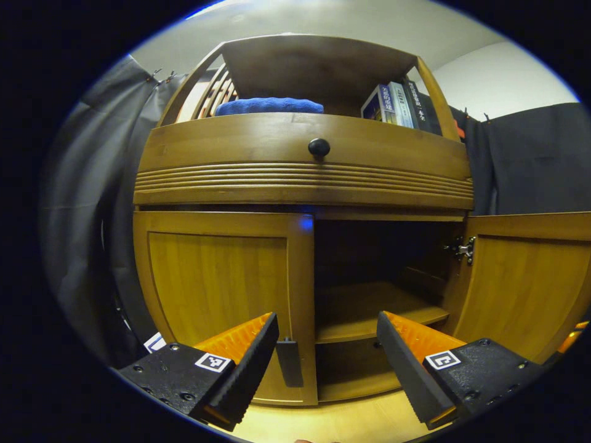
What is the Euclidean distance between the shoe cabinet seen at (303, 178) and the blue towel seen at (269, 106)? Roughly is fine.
0.16 metres
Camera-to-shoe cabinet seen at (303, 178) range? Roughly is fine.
0.22 metres
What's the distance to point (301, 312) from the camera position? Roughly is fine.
0.24 metres
